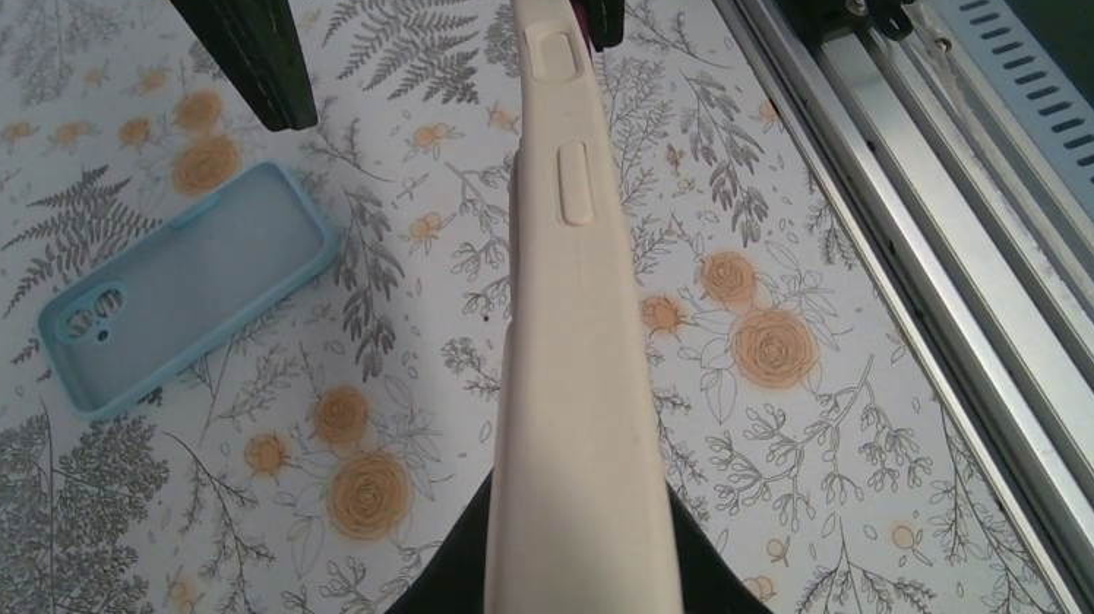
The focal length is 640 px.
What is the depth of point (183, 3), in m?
0.12
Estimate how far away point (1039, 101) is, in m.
0.34
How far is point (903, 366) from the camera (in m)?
0.30
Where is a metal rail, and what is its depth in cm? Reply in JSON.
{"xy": [876, 176], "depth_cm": 33.1}
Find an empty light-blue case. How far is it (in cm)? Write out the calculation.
Pixel: (182, 285)
Endpoints: (57, 375), (314, 204)
Apparent size = √((314 − 57)² + (375 − 204)²) = 309 px
Physical size ≈ 15.5 cm
Distance = focal length × physical size ÷ apparent size = 640 × 15.5 ÷ 309 = 32.1 cm
